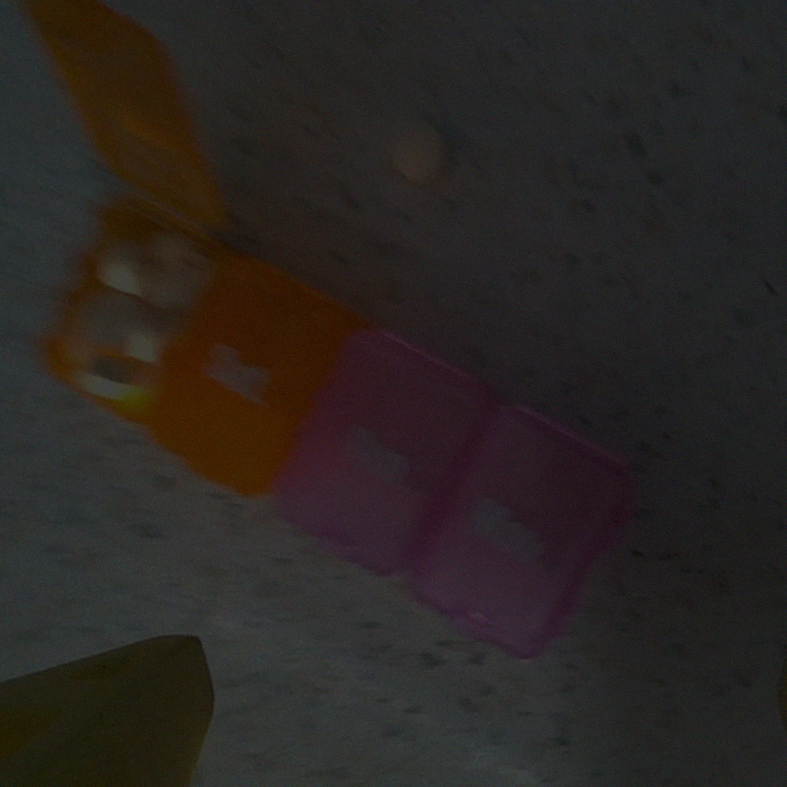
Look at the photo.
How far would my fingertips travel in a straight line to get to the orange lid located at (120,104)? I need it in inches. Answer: 4.0 in
